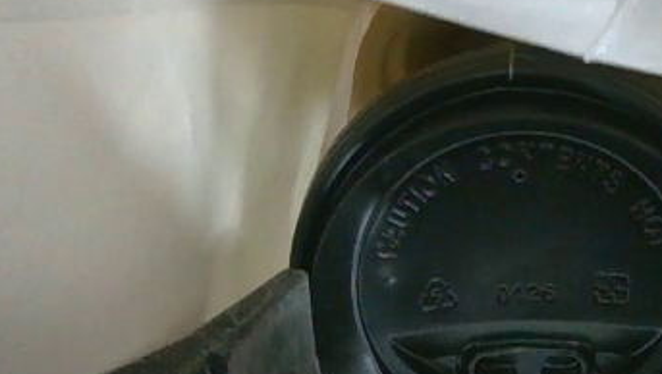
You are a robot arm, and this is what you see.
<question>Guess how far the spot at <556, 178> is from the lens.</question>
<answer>about 13.3cm</answer>
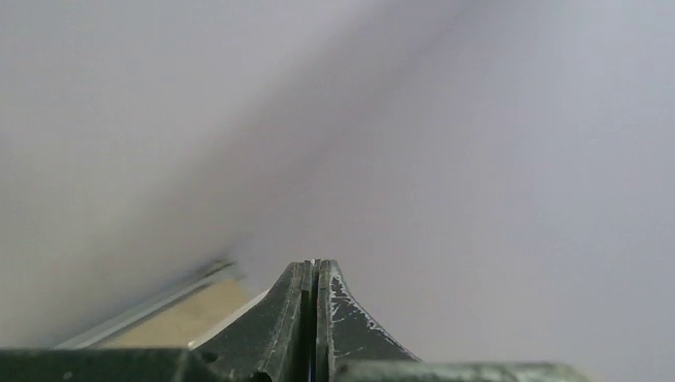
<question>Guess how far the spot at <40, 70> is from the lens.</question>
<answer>about 25.7cm</answer>
